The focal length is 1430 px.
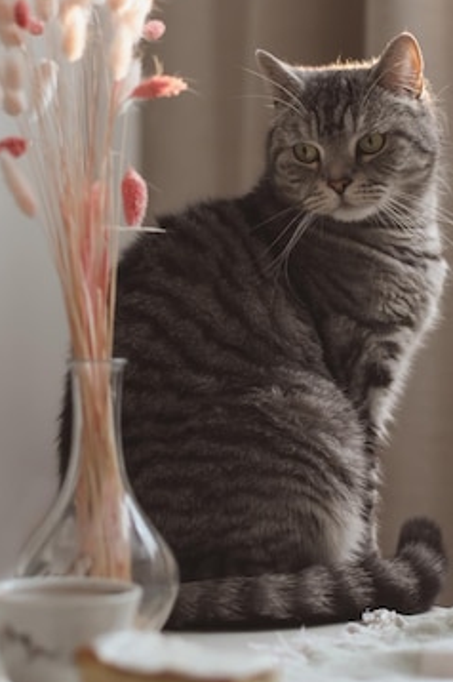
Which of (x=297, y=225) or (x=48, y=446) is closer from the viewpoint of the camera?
(x=297, y=225)

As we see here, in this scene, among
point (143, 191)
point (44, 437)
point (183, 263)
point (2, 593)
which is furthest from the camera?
point (44, 437)

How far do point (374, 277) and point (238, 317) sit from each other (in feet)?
0.56

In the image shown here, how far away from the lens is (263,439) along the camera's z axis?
1.45m

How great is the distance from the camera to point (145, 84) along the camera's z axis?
121 cm

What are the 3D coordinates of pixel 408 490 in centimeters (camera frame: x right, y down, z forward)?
(24, 20, 191)

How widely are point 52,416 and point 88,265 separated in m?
0.89

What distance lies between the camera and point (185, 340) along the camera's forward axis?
151 cm

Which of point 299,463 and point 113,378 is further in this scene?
point 299,463

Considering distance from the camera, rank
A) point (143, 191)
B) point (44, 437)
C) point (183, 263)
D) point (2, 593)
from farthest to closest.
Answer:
point (44, 437) > point (183, 263) > point (143, 191) > point (2, 593)

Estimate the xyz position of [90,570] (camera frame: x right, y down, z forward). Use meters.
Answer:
(-0.11, 0.18, 1.13)

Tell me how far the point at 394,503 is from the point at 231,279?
0.49 m

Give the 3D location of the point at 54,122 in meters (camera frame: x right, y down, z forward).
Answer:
(-0.15, -0.19, 1.24)

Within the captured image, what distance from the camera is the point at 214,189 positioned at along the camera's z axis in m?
2.20

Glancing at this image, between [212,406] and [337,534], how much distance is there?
0.60 feet

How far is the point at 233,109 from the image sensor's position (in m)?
2.19

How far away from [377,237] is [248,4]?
26.4 inches

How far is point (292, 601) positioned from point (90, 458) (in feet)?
0.94

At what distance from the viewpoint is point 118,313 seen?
1.53 m

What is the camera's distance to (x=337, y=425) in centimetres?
150

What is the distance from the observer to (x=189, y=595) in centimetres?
134

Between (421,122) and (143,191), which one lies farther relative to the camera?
(421,122)

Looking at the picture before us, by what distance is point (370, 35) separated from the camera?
1.92m
